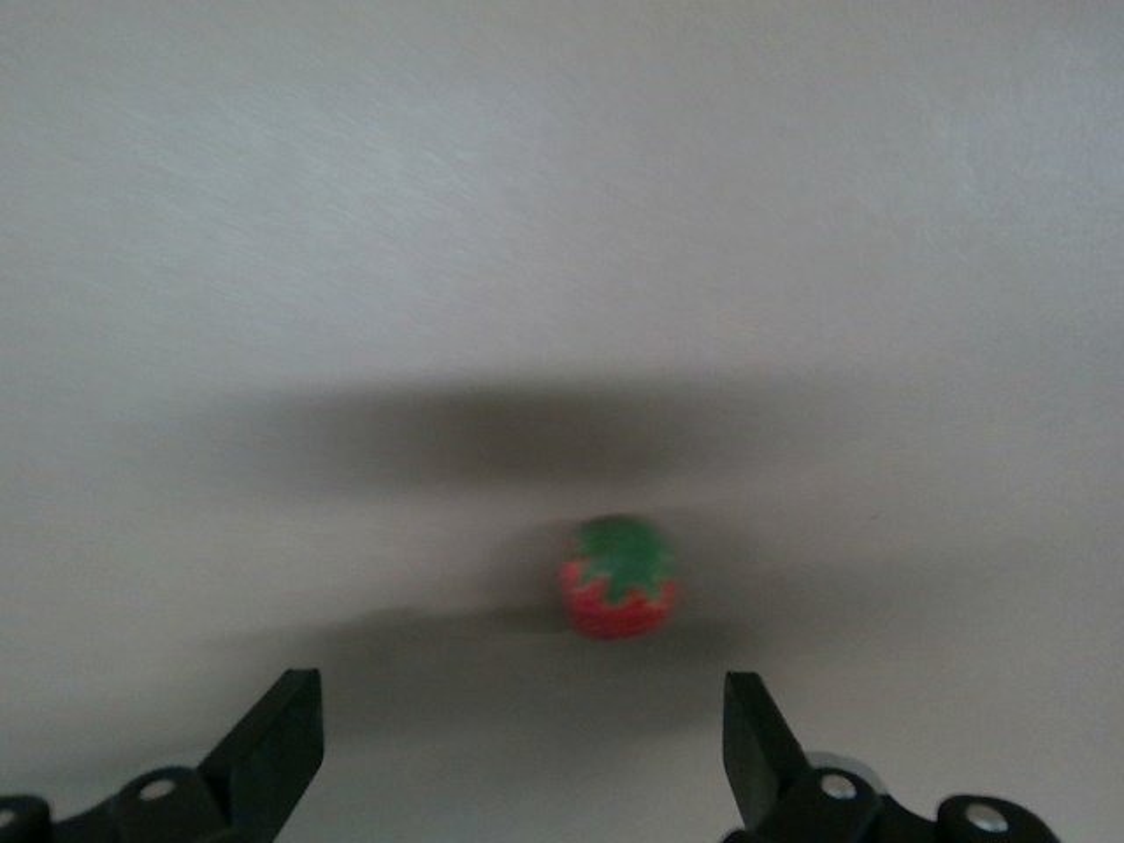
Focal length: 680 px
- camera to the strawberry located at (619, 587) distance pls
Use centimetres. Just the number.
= 17.4
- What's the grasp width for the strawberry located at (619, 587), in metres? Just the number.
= 0.029
